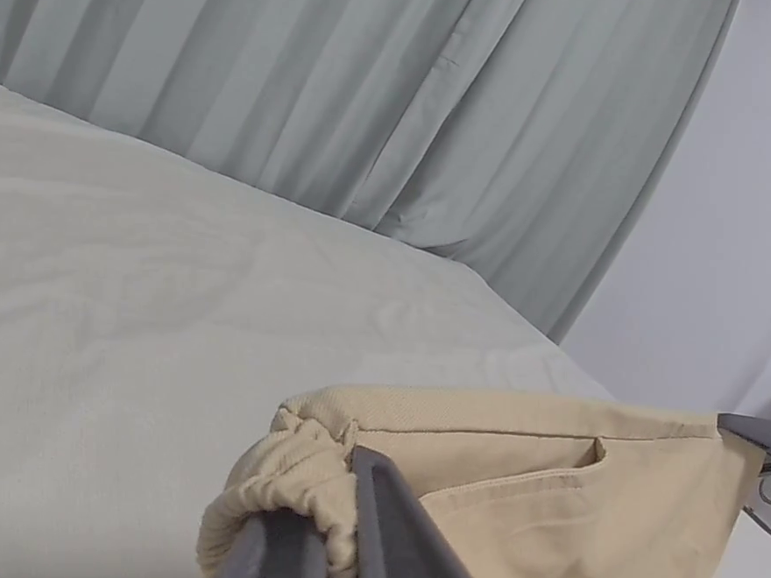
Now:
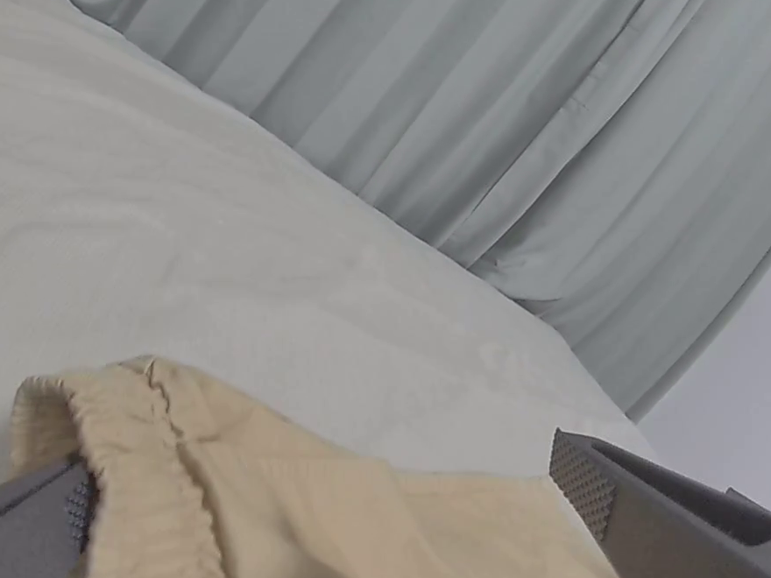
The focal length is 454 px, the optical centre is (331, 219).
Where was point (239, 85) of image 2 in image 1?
[123, 106]
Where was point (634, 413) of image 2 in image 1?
[557, 334]
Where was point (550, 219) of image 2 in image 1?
[442, 169]
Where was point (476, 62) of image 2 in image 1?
[343, 41]
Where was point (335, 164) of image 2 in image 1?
[229, 161]
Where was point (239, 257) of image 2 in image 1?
[141, 298]
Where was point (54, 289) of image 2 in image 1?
[3, 379]
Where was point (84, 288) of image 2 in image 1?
[24, 370]
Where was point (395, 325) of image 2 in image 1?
[290, 316]
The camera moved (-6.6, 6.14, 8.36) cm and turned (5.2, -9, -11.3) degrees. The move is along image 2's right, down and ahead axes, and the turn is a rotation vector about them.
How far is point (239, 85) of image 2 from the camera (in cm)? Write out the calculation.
In image 1: (123, 106)
Lens distortion: too large to triangulate
Estimated depth ≈ 100.5 cm
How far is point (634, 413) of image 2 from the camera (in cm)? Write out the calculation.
In image 1: (557, 334)
Lens distortion: too large to triangulate
Estimated depth ≈ 166.2 cm
